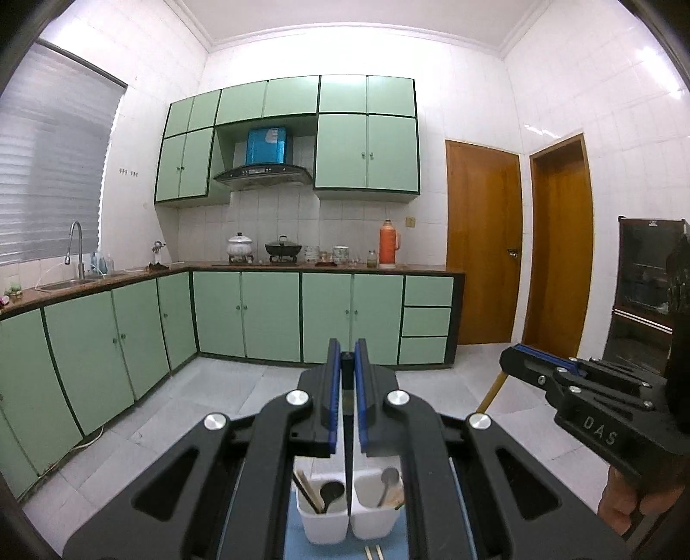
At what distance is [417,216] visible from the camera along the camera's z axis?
91.03 inches

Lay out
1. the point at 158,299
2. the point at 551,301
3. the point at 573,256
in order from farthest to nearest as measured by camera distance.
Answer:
the point at 551,301 > the point at 573,256 > the point at 158,299

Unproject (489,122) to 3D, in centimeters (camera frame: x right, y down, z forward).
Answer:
(152.4, -170.2, 213.7)

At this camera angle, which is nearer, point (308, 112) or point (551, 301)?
point (308, 112)

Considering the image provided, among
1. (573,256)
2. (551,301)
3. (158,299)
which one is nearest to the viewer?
(158,299)

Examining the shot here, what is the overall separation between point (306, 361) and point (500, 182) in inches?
98.23

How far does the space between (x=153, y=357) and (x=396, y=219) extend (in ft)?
7.356

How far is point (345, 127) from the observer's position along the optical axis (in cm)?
177.5

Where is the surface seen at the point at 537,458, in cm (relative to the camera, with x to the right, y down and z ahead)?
(94.8, 87.2, 83.0)

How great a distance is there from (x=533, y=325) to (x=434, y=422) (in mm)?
2970

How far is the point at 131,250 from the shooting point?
1658 mm

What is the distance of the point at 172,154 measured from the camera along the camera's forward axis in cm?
181.9

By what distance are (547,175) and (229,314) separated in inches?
127.61

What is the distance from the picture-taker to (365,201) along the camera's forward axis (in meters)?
2.301

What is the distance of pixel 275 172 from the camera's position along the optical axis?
183.1 cm

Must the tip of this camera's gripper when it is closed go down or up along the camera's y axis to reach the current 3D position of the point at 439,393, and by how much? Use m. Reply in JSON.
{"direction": "down", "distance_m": 0.713}

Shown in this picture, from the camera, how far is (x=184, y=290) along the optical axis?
1810 mm

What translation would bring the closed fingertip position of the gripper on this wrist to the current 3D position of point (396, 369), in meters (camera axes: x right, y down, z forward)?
(0.390, 0.635, 1.814)

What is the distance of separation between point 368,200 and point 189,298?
5.663 feet

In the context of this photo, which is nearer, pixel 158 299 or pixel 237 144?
pixel 158 299

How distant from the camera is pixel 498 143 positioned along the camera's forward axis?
2171 millimetres

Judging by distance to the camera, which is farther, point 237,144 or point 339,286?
point 237,144

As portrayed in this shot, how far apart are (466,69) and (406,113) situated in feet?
4.762

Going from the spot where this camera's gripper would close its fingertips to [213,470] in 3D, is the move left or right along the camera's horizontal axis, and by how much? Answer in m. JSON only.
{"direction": "left", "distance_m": 0.032}

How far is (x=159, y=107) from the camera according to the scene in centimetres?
160.6

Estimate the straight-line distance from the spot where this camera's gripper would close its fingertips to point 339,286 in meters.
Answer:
1.730

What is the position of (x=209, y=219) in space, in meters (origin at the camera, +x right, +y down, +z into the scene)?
(-1.364, -0.634, 2.351)
